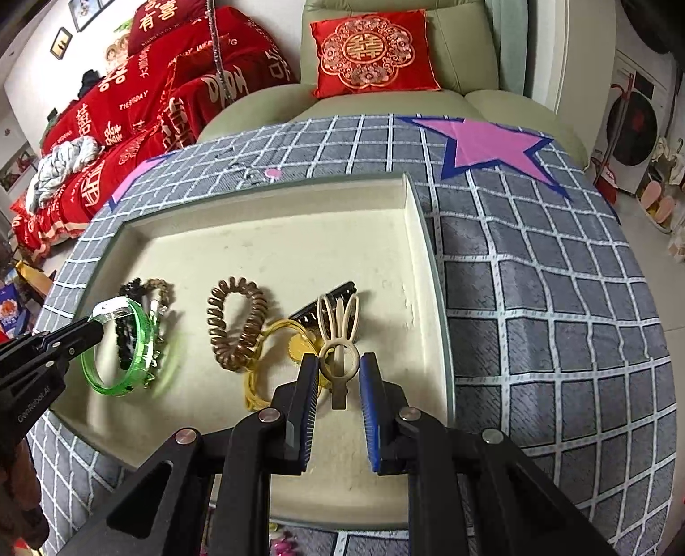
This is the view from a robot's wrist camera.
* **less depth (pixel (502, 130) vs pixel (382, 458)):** Pixel (382, 458).
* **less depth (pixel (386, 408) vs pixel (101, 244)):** Pixel (386, 408).
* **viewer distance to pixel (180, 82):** 67 centimetres.
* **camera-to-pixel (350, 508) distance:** 10 centimetres.
